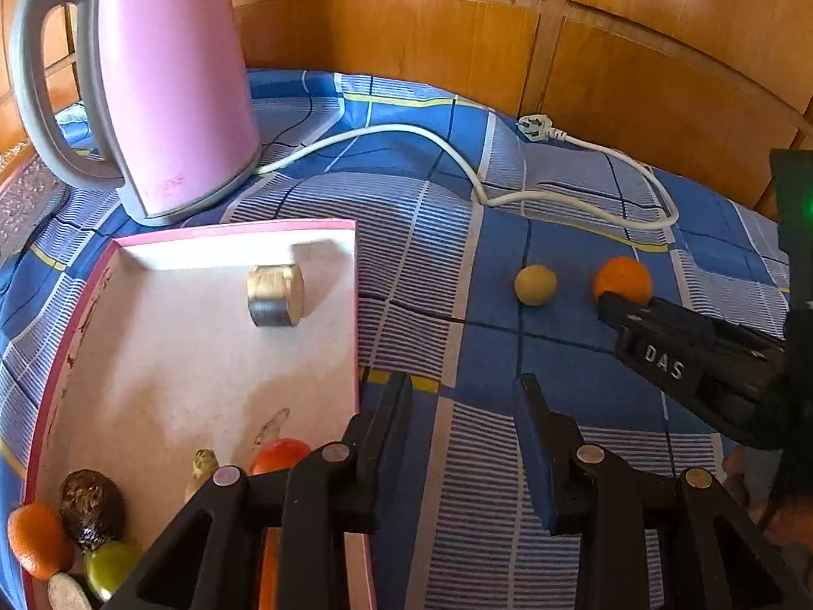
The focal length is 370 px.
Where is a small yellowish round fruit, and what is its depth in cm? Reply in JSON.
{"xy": [535, 286], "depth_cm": 21.6}
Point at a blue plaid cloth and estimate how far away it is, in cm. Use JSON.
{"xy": [468, 567], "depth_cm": 12.1}
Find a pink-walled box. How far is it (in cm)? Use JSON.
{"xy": [162, 370], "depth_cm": 14.9}
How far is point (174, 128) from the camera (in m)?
0.181
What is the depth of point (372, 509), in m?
0.064
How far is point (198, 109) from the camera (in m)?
0.189
